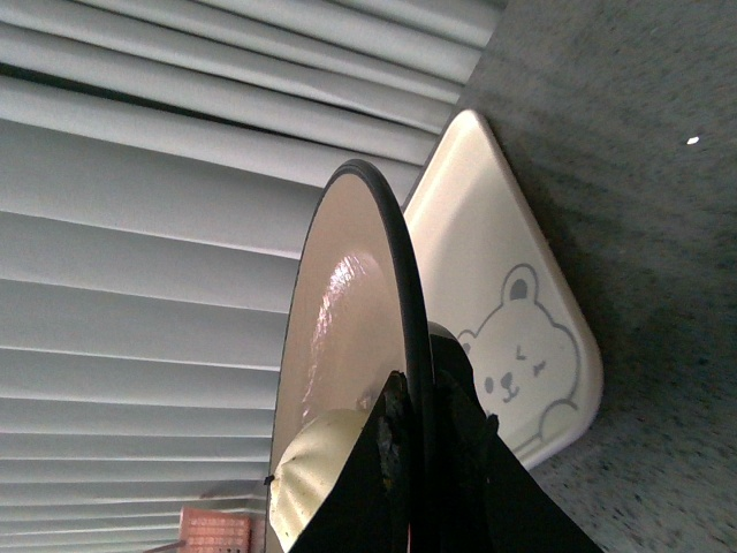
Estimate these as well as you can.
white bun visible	true
